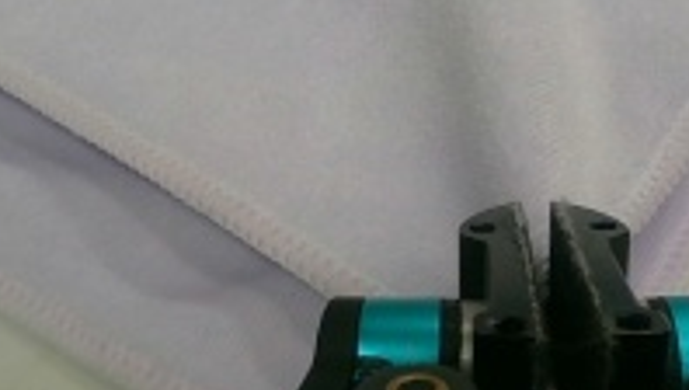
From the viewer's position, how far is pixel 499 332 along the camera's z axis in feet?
0.254

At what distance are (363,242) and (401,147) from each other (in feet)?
0.079

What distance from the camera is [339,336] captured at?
83 millimetres

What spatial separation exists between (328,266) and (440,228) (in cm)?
2.1

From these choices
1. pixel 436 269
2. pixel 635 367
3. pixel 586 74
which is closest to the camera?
pixel 635 367

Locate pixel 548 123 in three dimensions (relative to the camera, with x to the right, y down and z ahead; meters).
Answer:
(0.038, -0.013, 0.138)

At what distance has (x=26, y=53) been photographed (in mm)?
187

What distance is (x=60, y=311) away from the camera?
0.146 m

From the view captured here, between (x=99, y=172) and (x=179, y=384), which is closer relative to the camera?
(x=179, y=384)

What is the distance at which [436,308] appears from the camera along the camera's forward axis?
84 millimetres

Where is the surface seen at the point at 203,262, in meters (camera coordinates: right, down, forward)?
(-0.025, 0.013, 0.142)

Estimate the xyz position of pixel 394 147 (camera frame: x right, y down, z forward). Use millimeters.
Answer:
(10, -9, 146)

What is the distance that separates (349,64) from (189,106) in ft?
0.113

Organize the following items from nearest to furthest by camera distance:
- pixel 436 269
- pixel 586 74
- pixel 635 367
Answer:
1. pixel 635 367
2. pixel 436 269
3. pixel 586 74

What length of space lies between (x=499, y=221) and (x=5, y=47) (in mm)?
137

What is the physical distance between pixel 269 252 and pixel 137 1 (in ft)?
0.285

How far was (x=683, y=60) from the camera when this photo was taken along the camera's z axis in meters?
0.155

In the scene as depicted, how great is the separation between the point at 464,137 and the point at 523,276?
5.9 cm

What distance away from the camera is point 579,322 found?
82 millimetres

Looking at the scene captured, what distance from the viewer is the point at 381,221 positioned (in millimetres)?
134

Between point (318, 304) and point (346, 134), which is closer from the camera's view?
point (318, 304)

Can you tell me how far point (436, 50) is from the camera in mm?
161

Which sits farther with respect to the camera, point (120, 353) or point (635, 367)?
point (120, 353)
